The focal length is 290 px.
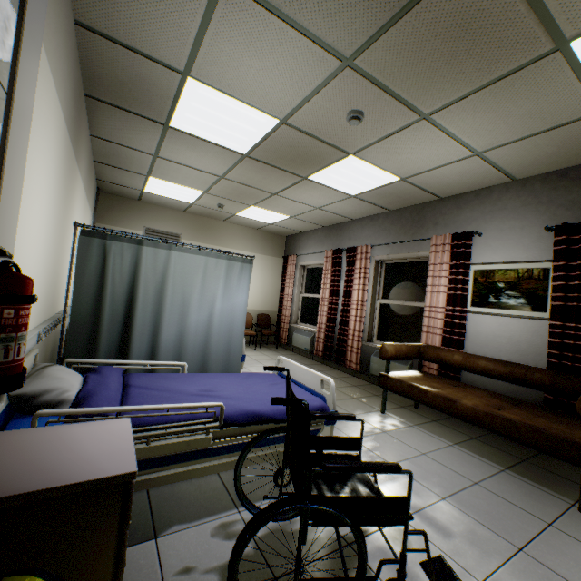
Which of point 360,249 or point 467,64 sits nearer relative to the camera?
point 467,64

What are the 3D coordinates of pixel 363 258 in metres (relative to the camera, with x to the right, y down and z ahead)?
(1.45, -0.64, 5.75)

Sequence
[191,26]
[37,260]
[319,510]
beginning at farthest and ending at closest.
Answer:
[191,26]
[37,260]
[319,510]

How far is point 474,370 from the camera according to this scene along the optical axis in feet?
12.0

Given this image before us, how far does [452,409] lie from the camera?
3.09 metres

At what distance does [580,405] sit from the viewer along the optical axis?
2.29m

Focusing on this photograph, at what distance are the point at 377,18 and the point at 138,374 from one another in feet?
10.2

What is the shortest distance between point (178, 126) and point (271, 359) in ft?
15.9

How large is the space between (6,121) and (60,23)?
118 cm

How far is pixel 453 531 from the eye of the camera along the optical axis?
1.93 meters

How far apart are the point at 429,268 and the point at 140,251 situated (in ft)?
13.2

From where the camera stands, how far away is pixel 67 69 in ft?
6.99

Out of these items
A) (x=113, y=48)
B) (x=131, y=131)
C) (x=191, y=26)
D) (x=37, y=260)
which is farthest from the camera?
(x=131, y=131)

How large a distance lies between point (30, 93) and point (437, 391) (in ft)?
13.3

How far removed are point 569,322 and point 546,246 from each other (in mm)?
946

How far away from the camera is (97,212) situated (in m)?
6.33

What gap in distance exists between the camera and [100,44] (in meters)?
2.34

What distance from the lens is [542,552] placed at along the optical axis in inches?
72.4

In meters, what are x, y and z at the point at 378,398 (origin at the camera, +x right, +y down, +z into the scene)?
(1.38, 1.71, 4.58)

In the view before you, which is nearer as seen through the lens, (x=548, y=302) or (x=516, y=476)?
(x=516, y=476)

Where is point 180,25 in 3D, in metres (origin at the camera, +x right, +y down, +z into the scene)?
(-0.79, -1.91, 2.09)

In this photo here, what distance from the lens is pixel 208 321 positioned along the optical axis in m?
3.41

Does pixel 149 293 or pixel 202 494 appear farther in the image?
pixel 149 293
